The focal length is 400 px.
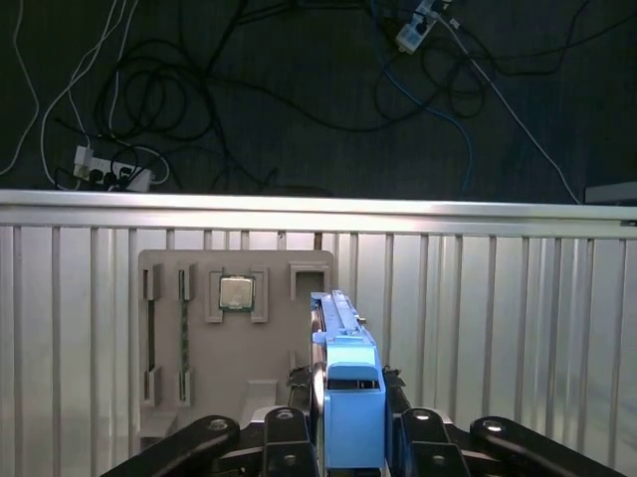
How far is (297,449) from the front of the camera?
0.093m

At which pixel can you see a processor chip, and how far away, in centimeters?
(234,294), 40.9 centimeters

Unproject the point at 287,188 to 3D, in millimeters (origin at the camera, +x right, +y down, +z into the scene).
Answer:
(-100, -175, 1254)

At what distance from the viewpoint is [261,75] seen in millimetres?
1231

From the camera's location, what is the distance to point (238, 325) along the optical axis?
42.1cm

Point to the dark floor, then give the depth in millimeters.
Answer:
(299, 128), 1249 millimeters

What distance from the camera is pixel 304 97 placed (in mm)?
1245

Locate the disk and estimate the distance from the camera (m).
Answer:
[341,337], 0.151 m

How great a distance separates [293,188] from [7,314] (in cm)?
91.4

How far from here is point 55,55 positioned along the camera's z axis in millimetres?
1202

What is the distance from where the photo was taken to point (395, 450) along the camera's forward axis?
118 mm

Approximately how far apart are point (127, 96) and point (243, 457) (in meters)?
1.351

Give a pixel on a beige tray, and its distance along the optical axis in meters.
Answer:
[270,337], 0.424 meters

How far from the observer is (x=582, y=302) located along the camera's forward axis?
459 millimetres

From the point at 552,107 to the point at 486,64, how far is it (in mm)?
273

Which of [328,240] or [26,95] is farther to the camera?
[26,95]

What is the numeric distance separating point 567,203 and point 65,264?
1.455 m

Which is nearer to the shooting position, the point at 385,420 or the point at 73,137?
the point at 385,420

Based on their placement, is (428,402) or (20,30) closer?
(428,402)

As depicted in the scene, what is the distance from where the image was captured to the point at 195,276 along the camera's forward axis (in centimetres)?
41.2

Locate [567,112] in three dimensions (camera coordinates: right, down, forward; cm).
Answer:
(84.2, -44.2, 131.6)
